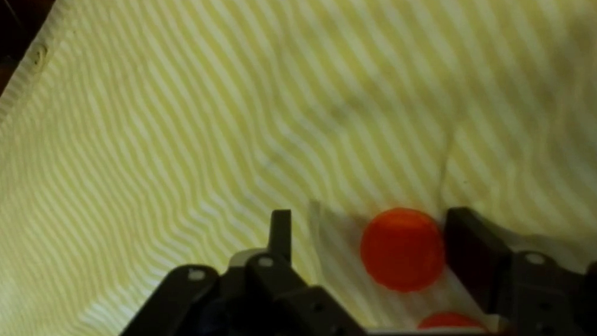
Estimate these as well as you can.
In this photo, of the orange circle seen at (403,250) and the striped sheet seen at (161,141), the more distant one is the striped sheet.
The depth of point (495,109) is 5.4 in.
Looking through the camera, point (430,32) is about 5.6 in away.
